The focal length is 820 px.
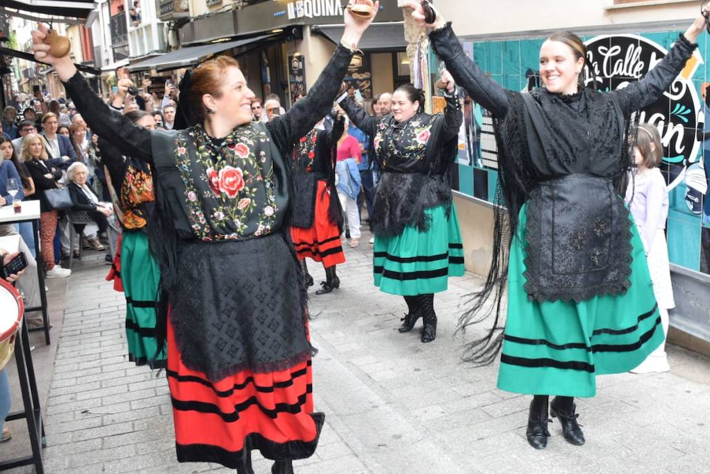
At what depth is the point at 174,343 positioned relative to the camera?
3180 millimetres

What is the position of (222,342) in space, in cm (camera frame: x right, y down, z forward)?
(-48, 39, 304)

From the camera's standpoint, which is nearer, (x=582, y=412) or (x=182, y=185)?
(x=182, y=185)

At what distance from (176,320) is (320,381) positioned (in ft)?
6.57

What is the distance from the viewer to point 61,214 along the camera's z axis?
9286 mm

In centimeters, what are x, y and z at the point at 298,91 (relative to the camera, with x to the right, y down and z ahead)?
(-107, -275, 1546)

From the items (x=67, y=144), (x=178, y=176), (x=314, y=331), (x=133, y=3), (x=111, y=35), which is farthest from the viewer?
(x=111, y=35)

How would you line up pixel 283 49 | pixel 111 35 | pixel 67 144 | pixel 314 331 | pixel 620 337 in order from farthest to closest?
pixel 111 35, pixel 283 49, pixel 67 144, pixel 314 331, pixel 620 337

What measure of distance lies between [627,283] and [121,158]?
259cm

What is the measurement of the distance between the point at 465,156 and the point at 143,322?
356cm

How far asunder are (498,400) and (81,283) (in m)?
5.34

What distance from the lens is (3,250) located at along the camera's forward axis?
12.5 ft

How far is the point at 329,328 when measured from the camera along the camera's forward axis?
6.13 metres

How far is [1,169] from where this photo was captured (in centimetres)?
775

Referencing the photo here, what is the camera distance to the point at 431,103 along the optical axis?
791cm

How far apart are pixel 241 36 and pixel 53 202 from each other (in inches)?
367

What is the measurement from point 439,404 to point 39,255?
3.33 m

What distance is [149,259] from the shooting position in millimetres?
4531

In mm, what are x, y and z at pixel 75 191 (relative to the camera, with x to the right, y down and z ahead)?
(-3029, -498, 9061)

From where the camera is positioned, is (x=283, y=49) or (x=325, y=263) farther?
(x=283, y=49)

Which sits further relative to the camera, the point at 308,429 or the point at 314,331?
the point at 314,331

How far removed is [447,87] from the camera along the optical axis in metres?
4.82

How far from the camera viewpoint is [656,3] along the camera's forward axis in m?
4.78
